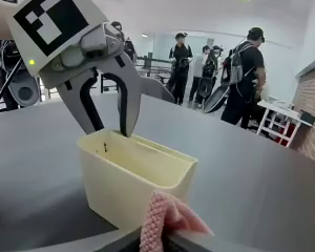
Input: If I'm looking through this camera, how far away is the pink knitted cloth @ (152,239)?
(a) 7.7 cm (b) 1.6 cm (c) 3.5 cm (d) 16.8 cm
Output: a
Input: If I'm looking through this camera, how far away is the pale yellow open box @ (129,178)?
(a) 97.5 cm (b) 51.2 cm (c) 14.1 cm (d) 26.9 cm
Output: c
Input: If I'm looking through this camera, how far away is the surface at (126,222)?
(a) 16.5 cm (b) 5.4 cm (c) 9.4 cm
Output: a
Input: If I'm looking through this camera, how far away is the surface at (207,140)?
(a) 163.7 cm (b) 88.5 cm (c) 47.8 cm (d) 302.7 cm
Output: c
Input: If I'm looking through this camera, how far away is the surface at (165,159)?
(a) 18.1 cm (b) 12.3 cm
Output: a
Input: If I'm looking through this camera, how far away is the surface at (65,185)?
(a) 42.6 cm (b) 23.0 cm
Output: b
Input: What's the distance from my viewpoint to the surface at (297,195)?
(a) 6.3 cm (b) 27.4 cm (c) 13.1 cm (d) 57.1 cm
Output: b
